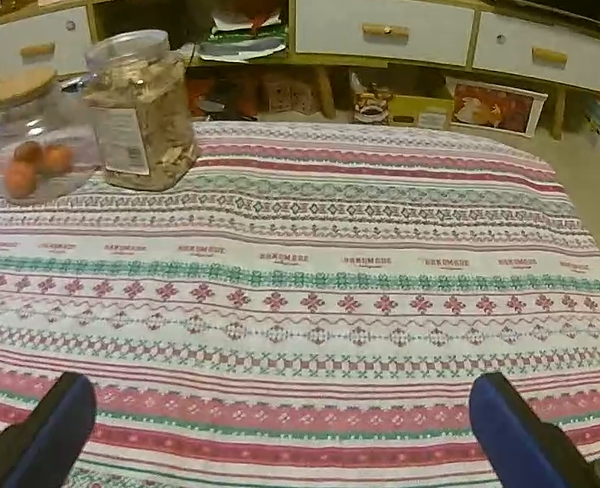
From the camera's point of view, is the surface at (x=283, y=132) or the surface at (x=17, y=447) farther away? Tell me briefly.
It's the surface at (x=283, y=132).
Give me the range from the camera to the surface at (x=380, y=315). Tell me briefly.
I'd estimate 32.4cm.
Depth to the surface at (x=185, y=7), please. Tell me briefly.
Approximately 108.8cm.
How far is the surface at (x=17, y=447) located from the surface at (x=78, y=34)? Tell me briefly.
Close to 123.4cm.
